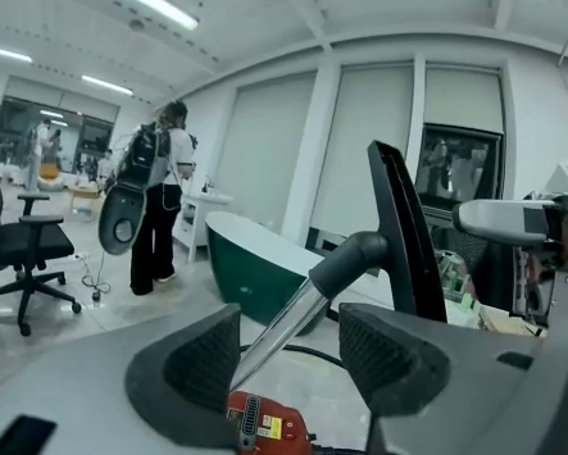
The camera sees the green tub at (259, 263) at a depth of 1.3 m.
The depth of the silver wand at (287, 333) is 0.2 m.
Given the point at (178, 96) and the point at (360, 76), the farther one from the lens is the point at (178, 96).
In this image, the depth of the point at (380, 249) is roughly 0.2 m.
In this image, the depth of the point at (157, 313) is roughly 1.2 m.
From where the picture was taken, the point at (386, 240) is about 0.2 m away.
